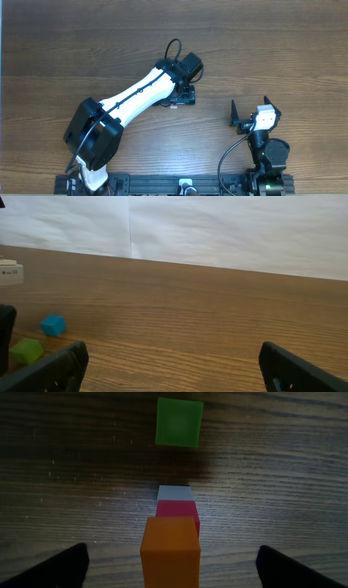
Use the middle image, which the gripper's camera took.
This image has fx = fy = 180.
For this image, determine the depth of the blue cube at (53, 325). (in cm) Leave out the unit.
31.3
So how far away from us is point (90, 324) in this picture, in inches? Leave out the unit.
13.9
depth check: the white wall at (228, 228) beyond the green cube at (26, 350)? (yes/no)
yes
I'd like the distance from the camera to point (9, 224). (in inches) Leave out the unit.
25.3
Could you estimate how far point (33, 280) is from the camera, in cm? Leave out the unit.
48.2
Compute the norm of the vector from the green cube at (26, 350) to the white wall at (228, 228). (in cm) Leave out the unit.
56.4
